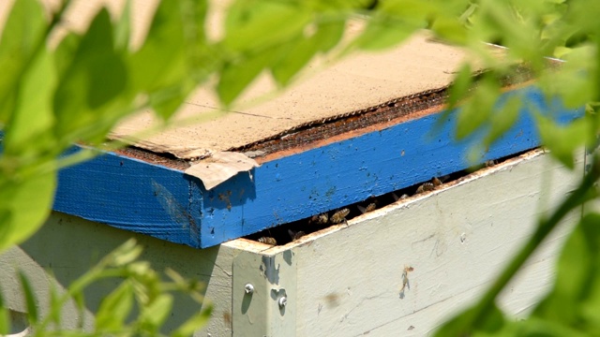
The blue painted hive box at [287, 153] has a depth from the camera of 1.224 meters.
